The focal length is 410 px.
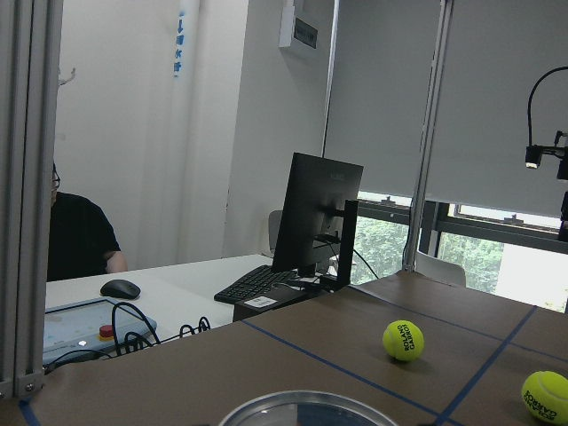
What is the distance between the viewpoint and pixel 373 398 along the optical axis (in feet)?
1.923

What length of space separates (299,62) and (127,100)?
1.139 meters

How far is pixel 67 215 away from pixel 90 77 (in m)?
1.154

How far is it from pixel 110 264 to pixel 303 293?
3.002 feet

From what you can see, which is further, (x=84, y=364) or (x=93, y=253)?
(x=93, y=253)

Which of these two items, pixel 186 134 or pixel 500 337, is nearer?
pixel 500 337

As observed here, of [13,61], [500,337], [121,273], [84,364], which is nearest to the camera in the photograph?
[13,61]

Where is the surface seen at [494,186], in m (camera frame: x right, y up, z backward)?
(1.243, 0.165, -2.429)

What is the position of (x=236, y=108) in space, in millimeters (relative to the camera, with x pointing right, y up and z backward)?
(-274, 611, -2373)

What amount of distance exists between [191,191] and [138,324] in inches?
68.36

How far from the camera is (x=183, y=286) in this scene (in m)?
1.298

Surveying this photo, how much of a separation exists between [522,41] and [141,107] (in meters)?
2.329

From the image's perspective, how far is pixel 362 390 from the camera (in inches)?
23.80

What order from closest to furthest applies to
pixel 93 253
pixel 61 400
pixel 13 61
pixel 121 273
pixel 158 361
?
1. pixel 13 61
2. pixel 61 400
3. pixel 158 361
4. pixel 121 273
5. pixel 93 253

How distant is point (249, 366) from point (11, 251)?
1.194ft

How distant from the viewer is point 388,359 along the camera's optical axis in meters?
0.718

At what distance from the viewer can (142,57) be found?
259.8 centimetres

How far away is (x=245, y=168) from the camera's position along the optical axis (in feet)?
8.200

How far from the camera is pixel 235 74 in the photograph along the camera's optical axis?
7.805ft

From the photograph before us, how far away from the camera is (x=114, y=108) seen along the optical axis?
2515 mm

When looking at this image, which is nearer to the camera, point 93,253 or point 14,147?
point 14,147

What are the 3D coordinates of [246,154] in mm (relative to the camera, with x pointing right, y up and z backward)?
(-228, 361, -2484)

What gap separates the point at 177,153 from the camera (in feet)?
8.420
